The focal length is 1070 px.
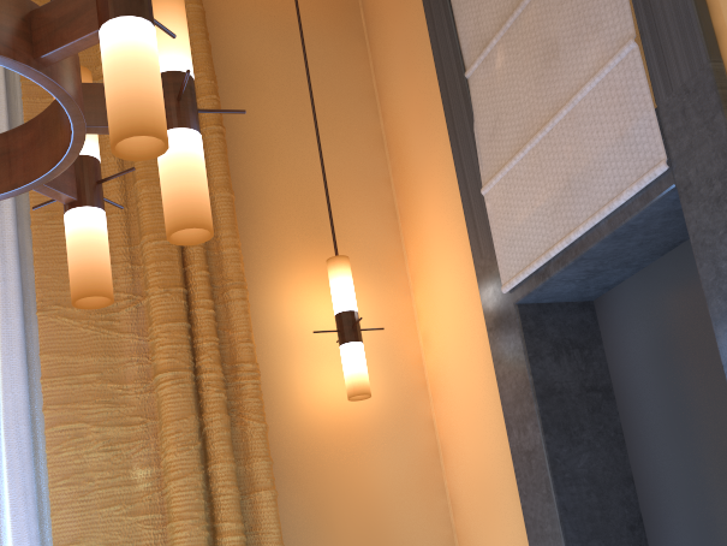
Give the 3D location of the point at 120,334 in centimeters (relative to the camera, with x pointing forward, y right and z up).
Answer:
(363, -84, -21)

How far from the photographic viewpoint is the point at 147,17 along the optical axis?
1.64 metres

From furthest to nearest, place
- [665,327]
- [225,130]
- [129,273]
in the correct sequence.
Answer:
[225,130] > [129,273] > [665,327]

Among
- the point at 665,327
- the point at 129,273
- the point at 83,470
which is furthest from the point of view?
the point at 129,273

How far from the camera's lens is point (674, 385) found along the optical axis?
3141mm

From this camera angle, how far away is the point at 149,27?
1.64 metres

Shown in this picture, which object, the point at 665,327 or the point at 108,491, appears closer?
the point at 665,327

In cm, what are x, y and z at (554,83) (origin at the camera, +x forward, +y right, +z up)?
(317, 55, 55)

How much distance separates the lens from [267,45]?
445 centimetres

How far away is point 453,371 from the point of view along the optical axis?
392cm

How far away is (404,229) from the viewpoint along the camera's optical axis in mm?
4309

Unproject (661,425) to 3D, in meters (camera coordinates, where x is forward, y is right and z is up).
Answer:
(3.20, 0.89, -0.46)

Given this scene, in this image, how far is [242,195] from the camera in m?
4.15

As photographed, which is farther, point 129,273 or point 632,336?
point 129,273

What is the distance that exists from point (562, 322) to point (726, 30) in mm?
1162

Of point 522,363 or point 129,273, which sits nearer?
point 522,363

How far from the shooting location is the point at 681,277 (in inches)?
122

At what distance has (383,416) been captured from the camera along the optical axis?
13.2ft

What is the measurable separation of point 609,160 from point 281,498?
1.68 metres

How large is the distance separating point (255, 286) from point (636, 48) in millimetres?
1766

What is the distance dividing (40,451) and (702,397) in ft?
6.87

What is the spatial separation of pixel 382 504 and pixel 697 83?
1956mm

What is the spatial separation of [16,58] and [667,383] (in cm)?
218
